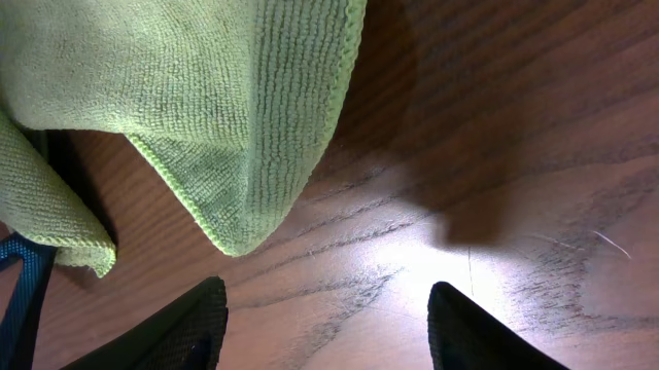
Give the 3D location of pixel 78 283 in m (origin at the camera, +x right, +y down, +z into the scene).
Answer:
(-0.138, 0.056, 0.185)

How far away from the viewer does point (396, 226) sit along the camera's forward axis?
0.113 meters

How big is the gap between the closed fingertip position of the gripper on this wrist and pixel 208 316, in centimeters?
3.2

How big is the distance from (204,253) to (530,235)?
12.5 cm

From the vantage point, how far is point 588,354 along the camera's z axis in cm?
10.4

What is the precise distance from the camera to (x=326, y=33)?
0.225ft

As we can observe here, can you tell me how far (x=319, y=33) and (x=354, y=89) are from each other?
0.036 metres

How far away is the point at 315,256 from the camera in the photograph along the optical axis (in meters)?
0.127

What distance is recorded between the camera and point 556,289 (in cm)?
10.2

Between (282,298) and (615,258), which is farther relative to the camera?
(282,298)

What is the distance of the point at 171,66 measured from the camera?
111 mm

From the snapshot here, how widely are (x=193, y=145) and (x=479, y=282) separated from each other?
0.108 m

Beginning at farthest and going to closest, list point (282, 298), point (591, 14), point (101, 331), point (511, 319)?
1. point (101, 331)
2. point (282, 298)
3. point (511, 319)
4. point (591, 14)

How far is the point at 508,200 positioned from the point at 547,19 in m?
0.049

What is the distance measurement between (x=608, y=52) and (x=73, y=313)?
0.886ft

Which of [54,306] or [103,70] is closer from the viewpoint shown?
[103,70]

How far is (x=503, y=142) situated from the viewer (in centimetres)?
9.5

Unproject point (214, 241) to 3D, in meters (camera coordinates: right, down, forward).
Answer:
(-0.035, 0.018, 0.105)

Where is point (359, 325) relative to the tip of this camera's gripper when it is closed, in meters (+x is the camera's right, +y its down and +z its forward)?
(0.013, 0.020, 0.035)

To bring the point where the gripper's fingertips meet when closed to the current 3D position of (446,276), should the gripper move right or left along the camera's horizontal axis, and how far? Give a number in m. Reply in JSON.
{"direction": "right", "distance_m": 0.041}

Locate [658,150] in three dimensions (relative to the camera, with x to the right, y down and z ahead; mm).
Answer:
(84, -8, 84)

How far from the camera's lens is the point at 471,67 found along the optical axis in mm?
92

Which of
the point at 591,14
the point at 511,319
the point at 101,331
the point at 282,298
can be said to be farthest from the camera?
the point at 101,331

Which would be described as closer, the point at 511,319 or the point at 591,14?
the point at 591,14

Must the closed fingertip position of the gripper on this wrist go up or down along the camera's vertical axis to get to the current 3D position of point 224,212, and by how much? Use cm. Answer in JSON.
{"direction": "up", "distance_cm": 2.6}

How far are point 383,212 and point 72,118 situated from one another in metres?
0.125

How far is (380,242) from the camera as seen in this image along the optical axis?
0.116 metres
